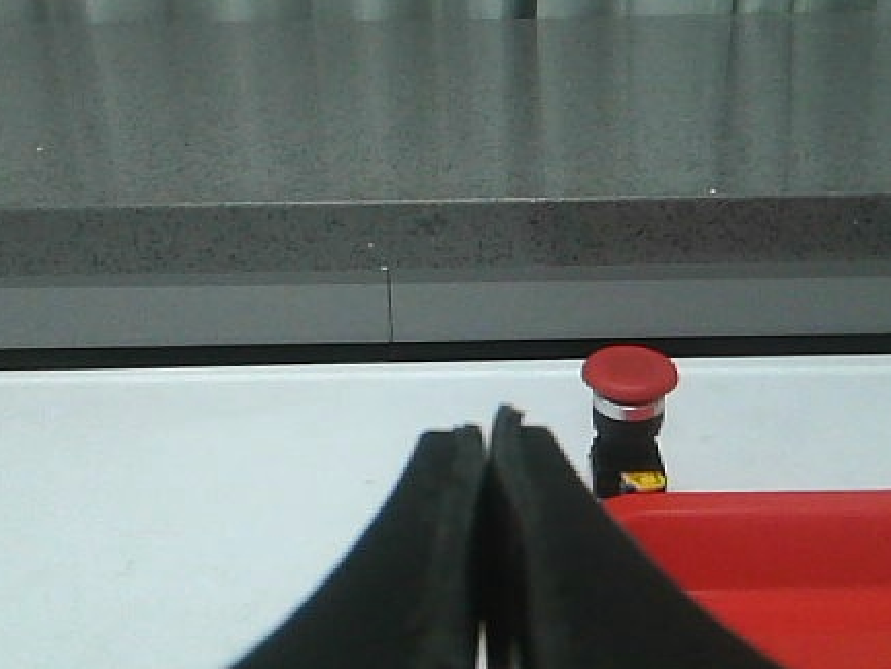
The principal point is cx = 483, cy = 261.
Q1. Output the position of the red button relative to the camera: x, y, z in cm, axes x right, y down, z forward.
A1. (5.7, 4.5, 40.0)

